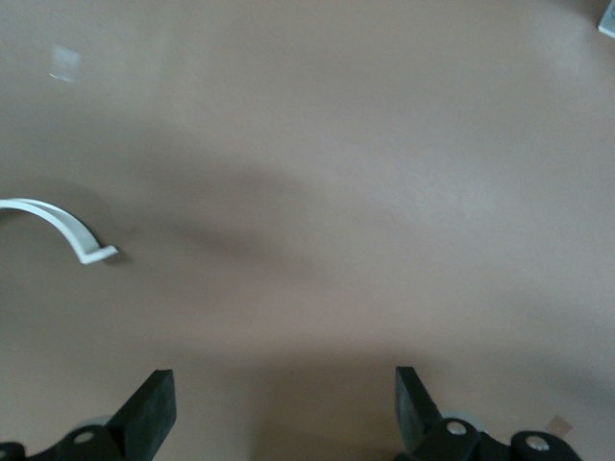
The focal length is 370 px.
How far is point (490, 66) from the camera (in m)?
0.377
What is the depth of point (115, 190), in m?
0.389
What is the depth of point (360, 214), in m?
0.402
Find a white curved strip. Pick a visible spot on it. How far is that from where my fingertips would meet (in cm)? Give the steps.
Where the fingertips would meet: pixel (287, 375), depth ≈ 16.4 cm
White curved strip: pixel (58, 221), depth ≈ 37.1 cm
Ahead = object depth − fingertip depth = 37.1 − 16.4 = 20.7 cm
Right of the fingertips ≈ -24.3 cm
Down from the fingertips ≈ -7.6 cm
Total distance = √(ahead² + right² + down²) = √(20.7² + (-24.3)² + (-7.6)²) = 32.8 cm
